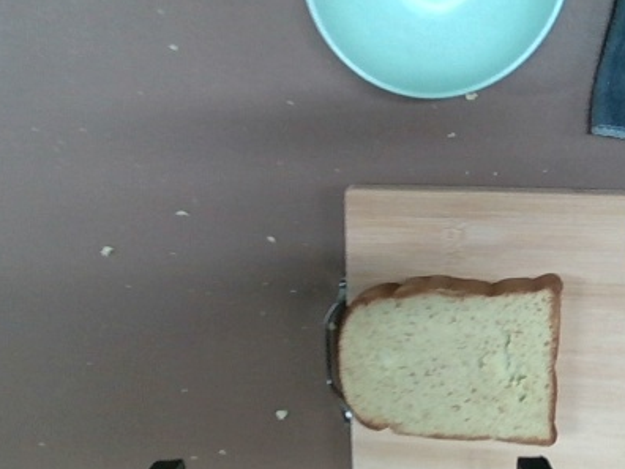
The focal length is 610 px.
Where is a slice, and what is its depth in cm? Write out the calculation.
Pixel: (453, 356)
Endpoints: (333, 352), (556, 360)
Span in the image = sqrt((556 - 333)**2 + (360 - 352)**2) = 223 px
Physical span ~ 14.3 cm
Depth = focal length * physical span / span in the image = 610 * 14.3 / 223 = 39.1 cm
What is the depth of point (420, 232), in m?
0.388
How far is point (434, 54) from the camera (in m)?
0.340
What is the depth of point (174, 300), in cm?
43.9
